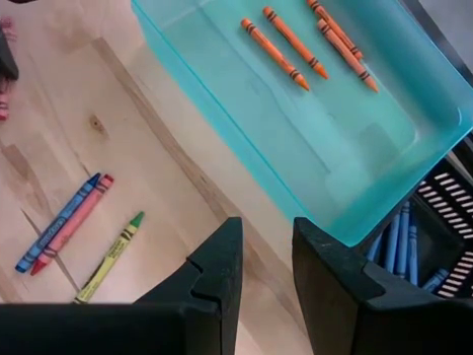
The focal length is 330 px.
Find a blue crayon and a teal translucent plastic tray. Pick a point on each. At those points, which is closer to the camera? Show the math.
Blue crayon: at (24, 264), depth ≈ 24.2 cm
Teal translucent plastic tray: at (337, 145), depth ≈ 31.4 cm
Comparison: 24.2 < 31.4
Answer: blue crayon
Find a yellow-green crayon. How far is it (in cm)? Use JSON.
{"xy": [121, 242], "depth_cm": 25.9}
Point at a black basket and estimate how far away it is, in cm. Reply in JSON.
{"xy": [472, 243], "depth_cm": 30.5}
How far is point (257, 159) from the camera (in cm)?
23.9
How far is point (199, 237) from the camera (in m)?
0.276
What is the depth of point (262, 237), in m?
0.286
